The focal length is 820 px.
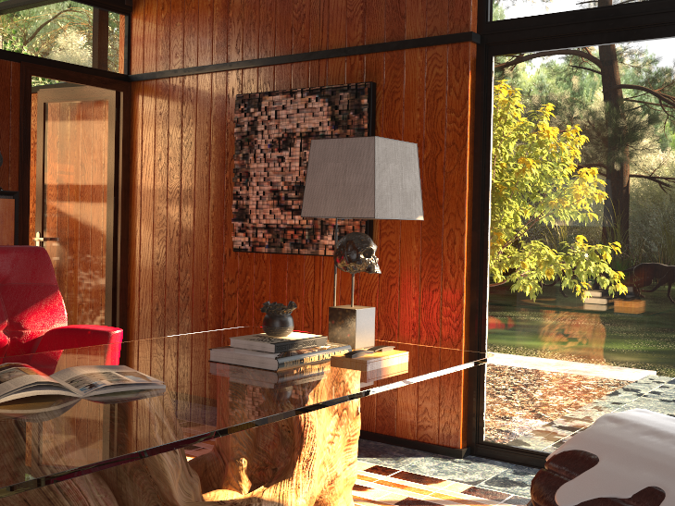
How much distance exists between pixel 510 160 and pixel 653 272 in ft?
2.67

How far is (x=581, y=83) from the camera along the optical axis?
139 inches

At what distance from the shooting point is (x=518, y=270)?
3712 mm

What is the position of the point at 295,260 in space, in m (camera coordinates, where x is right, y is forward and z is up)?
(-0.22, 4.39, -0.04)

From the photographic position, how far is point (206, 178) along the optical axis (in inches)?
188

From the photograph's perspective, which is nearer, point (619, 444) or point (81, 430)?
point (81, 430)

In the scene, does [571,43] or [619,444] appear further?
[571,43]

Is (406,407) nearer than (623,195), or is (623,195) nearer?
(623,195)

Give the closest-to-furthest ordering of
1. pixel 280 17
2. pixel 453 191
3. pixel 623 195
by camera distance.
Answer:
1. pixel 623 195
2. pixel 453 191
3. pixel 280 17

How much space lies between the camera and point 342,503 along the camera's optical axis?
279 centimetres

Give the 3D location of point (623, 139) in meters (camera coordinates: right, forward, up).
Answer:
(1.21, 3.41, 0.48)

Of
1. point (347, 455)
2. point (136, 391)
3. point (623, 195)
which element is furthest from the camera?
point (623, 195)

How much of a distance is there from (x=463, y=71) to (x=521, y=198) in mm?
650

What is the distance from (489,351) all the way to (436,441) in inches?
19.7

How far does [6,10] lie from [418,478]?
3.28 meters

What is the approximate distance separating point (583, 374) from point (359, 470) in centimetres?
106

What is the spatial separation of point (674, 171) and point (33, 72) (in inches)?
134

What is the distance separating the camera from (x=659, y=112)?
3.32m

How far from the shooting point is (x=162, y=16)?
16.4ft

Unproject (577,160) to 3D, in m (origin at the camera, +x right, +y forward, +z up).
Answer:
(1.05, 3.54, 0.40)

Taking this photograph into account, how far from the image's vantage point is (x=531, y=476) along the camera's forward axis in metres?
3.53

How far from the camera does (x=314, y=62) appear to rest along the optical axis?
14.1 ft

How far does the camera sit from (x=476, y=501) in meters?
3.20
